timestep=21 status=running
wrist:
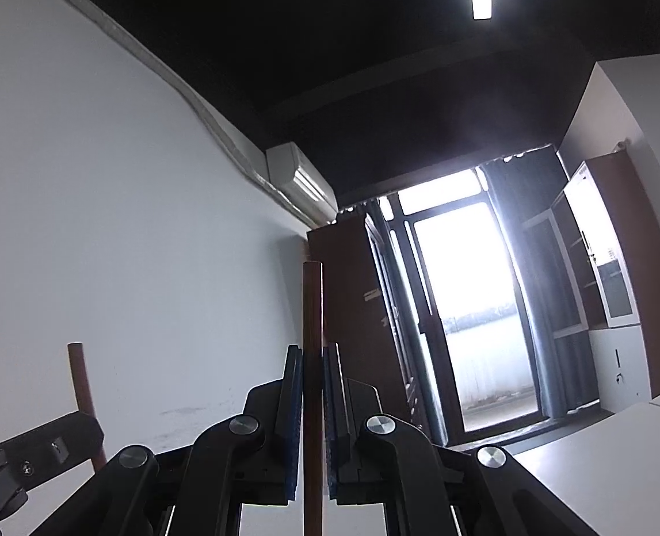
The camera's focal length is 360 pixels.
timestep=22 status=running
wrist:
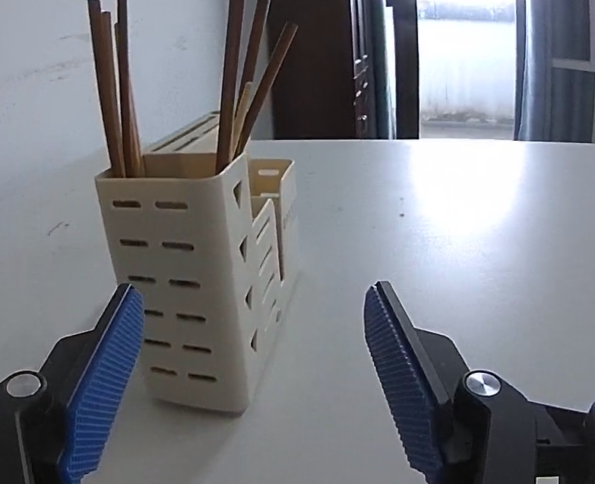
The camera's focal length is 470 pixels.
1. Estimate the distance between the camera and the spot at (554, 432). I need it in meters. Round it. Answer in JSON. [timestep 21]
{"result_m": 2.1}
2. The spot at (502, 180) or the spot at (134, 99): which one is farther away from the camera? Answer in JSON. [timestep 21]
{"result": "spot at (502, 180)"}
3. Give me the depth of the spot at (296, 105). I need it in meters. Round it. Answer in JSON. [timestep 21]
{"result_m": 2.3}
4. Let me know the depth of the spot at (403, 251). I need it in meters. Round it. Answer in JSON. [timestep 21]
{"result_m": 3.2}
